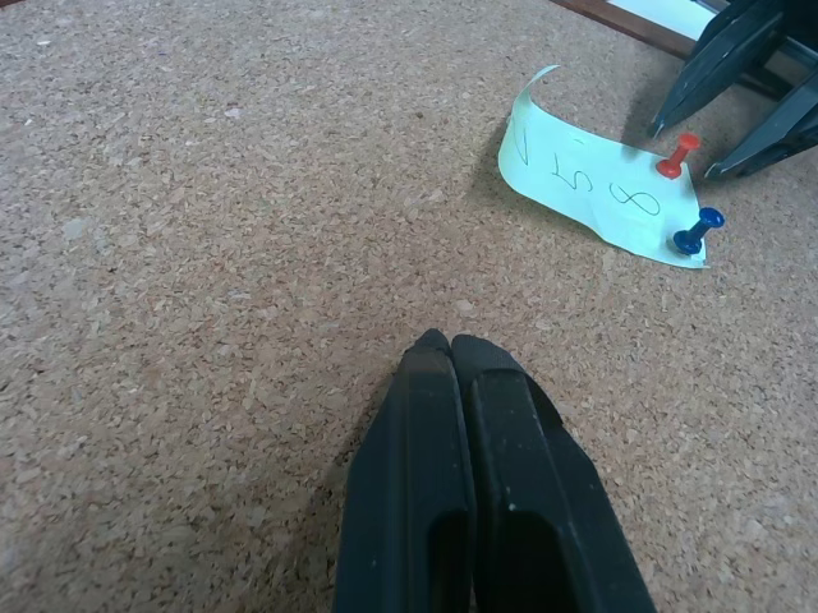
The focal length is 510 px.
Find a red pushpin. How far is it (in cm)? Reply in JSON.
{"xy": [669, 166], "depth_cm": 16.2}
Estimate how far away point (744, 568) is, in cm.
9.5
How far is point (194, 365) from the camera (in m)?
0.097
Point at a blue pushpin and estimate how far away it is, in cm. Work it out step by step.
Location: (685, 239)
Edges: (679, 249), (717, 212)
Apparent size = √((717 − 679)² + (249 − 212)²) = 53 px
True size ≈ 1.4 cm
Distance = focal length × true size / apparent size = 510 × 1.4 / 53 = 13.5 cm
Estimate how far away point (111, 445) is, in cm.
8.6
